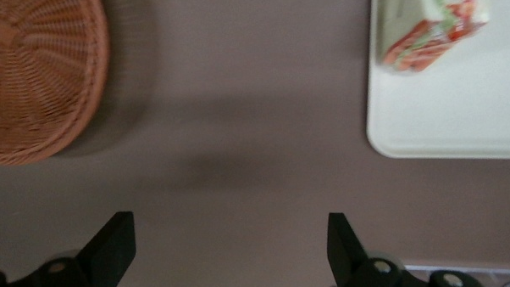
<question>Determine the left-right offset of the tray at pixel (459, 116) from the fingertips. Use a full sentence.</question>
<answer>The horizontal offset in the image from the tool tip to the tray at pixel (459, 116) is 0.226 metres right.</answer>
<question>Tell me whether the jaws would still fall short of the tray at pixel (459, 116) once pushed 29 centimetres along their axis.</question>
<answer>No.</answer>
